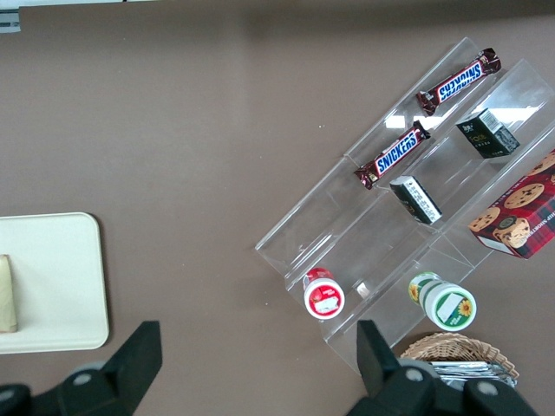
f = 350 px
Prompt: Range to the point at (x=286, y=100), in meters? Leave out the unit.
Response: 0.598

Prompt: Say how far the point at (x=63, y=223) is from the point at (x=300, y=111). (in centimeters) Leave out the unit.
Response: 45.5

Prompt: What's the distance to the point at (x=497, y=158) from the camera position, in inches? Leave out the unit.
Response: 21.1

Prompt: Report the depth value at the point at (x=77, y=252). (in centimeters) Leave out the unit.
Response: 60.6

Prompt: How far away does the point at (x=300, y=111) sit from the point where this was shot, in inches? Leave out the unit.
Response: 23.6

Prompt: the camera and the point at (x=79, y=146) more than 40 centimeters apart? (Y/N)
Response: Y

